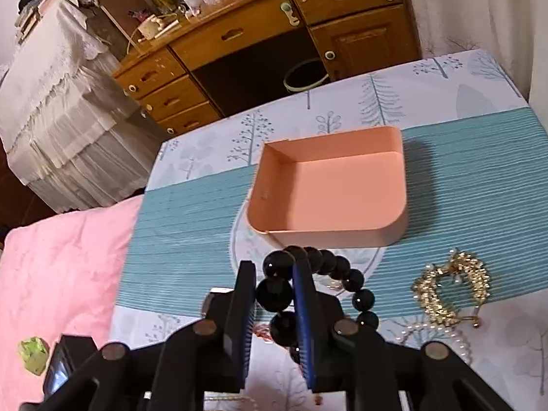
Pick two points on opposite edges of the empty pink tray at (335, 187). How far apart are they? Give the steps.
True size ≈ 18.3 cm
Edges: (249, 193), (406, 185)
Apparent size = √((406 - 249)² + (193 - 185)²) = 157 px
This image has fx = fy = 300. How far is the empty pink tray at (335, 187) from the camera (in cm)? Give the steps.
Distance from the camera = focal length × true size / apparent size = 300 × 18.3 / 157 = 35.0 cm
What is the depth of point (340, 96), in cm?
44.6
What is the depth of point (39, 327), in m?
0.724
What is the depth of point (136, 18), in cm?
120.1
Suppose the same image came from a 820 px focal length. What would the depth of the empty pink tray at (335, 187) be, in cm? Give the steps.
Distance from the camera = focal length × true size / apparent size = 820 × 18.3 / 157 = 95.6 cm
